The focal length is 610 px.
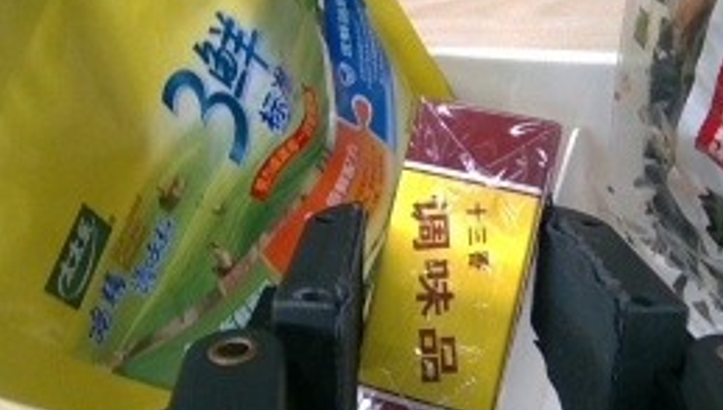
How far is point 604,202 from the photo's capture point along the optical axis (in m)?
0.219

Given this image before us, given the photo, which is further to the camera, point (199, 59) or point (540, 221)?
point (199, 59)

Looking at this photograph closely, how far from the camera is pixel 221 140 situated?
5.33 inches

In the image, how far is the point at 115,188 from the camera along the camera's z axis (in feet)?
0.377

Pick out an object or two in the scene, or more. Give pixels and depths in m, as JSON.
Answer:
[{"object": "red-and-gold box", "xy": [456, 291], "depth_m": 0.094}, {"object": "yellow pouch", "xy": [174, 135], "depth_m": 0.128}]

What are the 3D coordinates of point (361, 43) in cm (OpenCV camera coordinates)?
(0.0, -4.7, 17.6)

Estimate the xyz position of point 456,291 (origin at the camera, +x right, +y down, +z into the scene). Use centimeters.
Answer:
(1.5, 1.3, 9.4)

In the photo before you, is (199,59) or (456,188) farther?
(199,59)

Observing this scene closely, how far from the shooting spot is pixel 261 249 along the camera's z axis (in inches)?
5.76

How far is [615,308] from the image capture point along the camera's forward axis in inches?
2.83

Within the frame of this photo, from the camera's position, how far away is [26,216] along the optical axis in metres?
0.097

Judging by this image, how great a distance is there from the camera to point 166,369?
125mm

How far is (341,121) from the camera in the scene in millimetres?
163

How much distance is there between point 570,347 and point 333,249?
37mm

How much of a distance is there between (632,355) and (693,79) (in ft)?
0.280

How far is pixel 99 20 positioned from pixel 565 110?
0.147 meters

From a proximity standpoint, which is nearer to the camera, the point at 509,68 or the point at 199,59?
the point at 199,59

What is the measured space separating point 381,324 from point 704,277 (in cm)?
12.8
